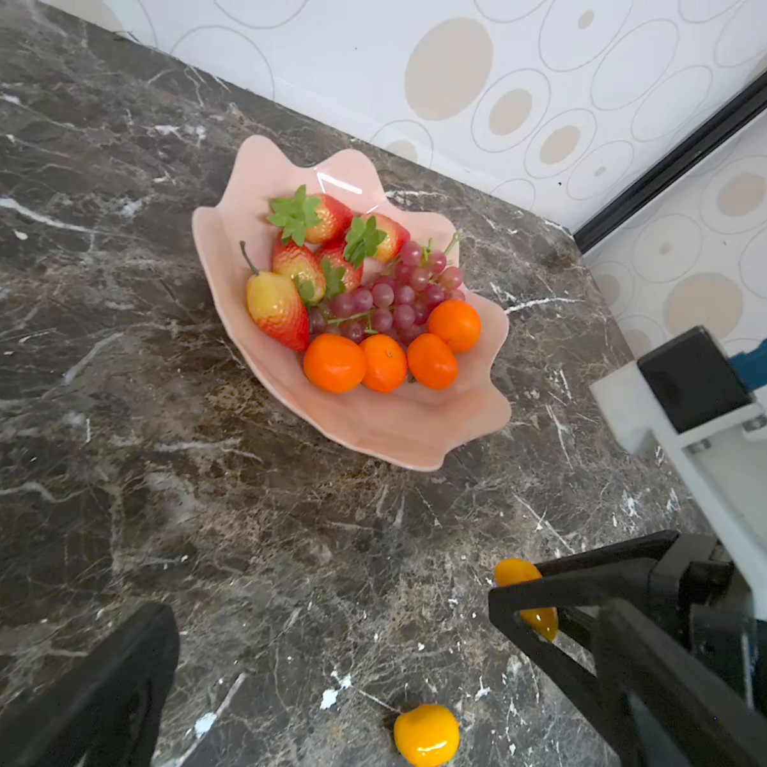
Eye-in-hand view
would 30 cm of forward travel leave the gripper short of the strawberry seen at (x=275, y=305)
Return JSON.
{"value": false}
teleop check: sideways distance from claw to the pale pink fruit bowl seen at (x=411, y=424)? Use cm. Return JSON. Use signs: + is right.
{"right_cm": 2.4}
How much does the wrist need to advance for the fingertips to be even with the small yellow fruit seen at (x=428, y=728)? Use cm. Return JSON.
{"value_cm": 7.0}
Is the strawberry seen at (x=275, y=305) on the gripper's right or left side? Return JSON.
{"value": "left"}
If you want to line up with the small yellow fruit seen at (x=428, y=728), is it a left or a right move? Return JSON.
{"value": "right"}
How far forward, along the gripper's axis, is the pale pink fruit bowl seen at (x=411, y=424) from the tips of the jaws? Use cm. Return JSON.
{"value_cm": 20.3}
